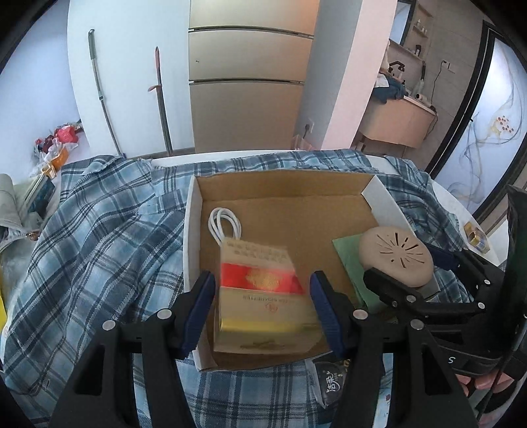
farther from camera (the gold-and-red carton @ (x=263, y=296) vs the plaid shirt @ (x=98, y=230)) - the plaid shirt
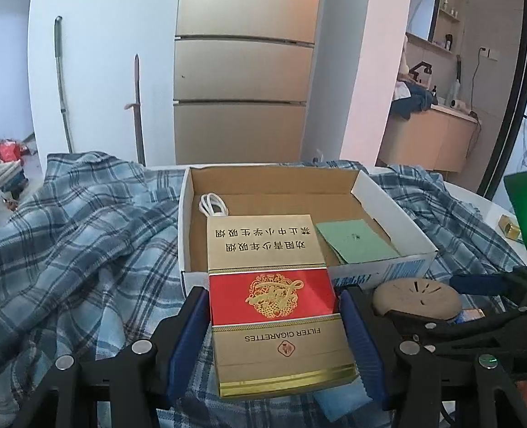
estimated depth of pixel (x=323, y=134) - 149 centimetres
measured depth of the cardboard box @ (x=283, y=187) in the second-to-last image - 24 centimetres
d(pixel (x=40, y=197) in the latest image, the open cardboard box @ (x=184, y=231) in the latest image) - 19 centimetres
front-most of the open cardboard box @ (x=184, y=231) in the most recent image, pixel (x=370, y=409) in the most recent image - pixel (x=370, y=409) in the most recent image
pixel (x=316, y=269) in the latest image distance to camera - 12 centimetres
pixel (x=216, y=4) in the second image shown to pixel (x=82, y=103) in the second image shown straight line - 98 centimetres
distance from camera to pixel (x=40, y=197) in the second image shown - 25 centimetres
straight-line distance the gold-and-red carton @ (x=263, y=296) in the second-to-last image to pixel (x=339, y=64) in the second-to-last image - 124 centimetres
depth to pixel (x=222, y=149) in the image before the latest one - 99 centimetres
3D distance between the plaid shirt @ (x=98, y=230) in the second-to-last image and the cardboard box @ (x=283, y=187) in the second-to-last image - 22 centimetres
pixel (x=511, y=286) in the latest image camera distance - 15 centimetres
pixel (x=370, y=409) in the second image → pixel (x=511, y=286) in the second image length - 14 centimetres
